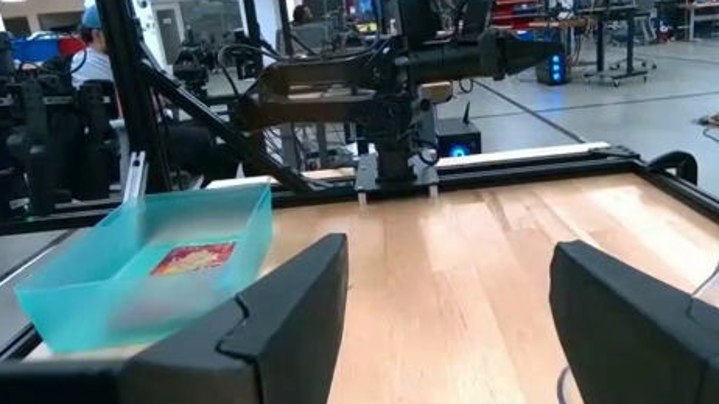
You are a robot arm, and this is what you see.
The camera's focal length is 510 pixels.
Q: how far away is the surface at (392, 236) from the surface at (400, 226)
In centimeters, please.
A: Around 3.3 centimeters, point to point.
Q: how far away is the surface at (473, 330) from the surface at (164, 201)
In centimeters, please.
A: Around 46.7 centimeters, point to point.
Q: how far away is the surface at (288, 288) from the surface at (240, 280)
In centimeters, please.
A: Around 44.4 centimeters, point to point.
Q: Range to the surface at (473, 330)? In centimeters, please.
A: Approximately 43.0 centimeters.
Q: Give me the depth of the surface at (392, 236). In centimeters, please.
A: That's 63.1 centimeters.
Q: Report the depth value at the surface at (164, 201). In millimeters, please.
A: It's about 708 millimeters away.
